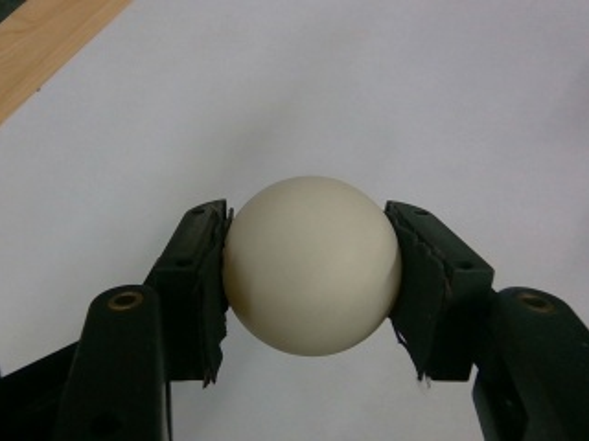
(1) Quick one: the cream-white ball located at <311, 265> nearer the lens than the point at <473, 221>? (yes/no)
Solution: Yes.
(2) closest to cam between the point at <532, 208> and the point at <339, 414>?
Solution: The point at <339, 414>.
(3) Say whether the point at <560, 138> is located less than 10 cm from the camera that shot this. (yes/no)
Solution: No.
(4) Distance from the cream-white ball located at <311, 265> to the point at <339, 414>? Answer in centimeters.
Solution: 16.4 cm.
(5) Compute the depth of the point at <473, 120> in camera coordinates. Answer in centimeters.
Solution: 27.3 cm.
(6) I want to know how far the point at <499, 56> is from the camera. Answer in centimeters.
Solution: 28.9 cm.
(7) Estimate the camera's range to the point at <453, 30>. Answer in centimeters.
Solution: 29.6 cm.
